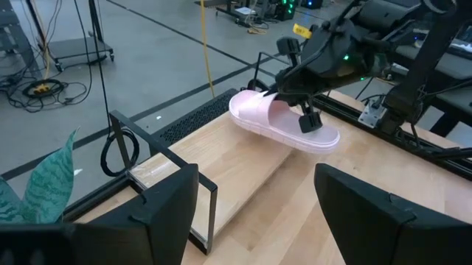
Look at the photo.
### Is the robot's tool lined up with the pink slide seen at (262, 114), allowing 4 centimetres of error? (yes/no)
No.

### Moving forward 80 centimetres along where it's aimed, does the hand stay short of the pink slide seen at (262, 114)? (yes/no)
No.

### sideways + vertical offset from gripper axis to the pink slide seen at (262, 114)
Right: 3.7 centimetres; down: 6.7 centimetres.

